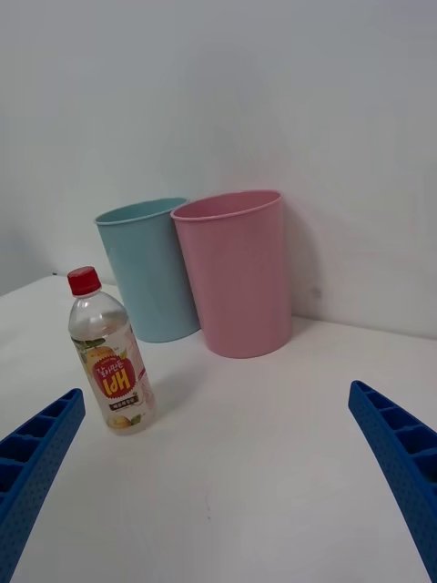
[request] distance camera the point at (116, 330)
A. 0.250 m B. 0.626 m C. 0.395 m
[reply] C. 0.395 m
[request] What's the distance to the point at (291, 419) from the camera position?
A. 0.416 m B. 0.608 m
[reply] A. 0.416 m
[request] What's the 3D distance the point at (291, 419) to the point at (421, 352)?
A. 0.058 m B. 0.138 m C. 0.212 m D. 0.089 m
[reply] C. 0.212 m
